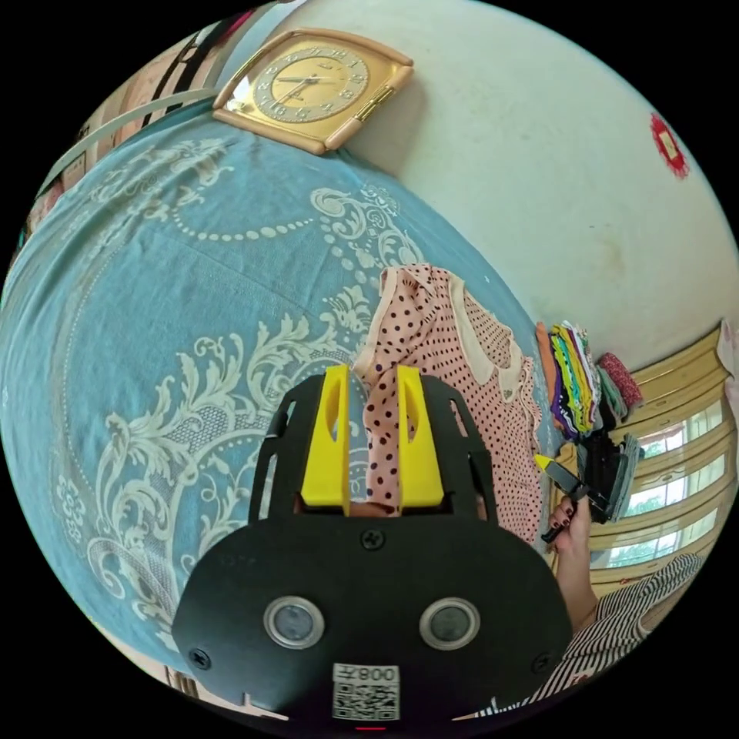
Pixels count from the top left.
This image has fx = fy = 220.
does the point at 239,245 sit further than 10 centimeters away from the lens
yep
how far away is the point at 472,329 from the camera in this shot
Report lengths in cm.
Around 43.3 centimeters.
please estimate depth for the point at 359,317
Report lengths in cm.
I'd estimate 28.4 centimeters.
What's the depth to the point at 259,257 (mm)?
It's 223 millimeters away.
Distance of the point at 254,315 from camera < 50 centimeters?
yep
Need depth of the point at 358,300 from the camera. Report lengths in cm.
It's roughly 29.1 centimeters from the lens.
